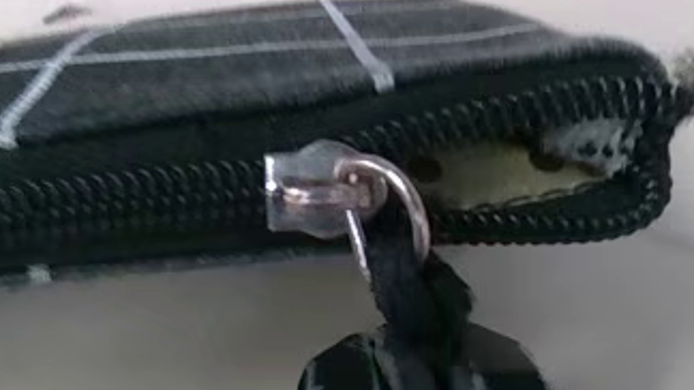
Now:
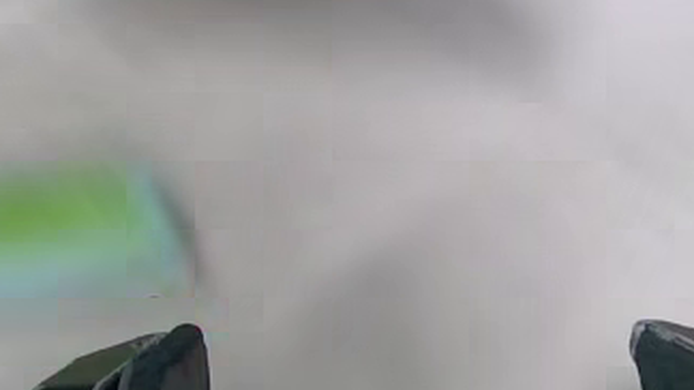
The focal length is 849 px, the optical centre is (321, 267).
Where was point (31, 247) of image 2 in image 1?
out of view
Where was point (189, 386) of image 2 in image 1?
on the gripper
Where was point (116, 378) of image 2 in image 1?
on the gripper
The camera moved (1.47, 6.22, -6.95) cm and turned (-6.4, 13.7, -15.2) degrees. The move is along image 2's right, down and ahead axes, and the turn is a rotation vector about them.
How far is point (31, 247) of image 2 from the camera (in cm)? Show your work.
In image 1: out of view, so can't triangulate
Depth ≈ 16.3 cm
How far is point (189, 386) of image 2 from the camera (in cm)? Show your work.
In image 1: it moves with the camera, so can't triangulate
Depth ≈ 8.8 cm
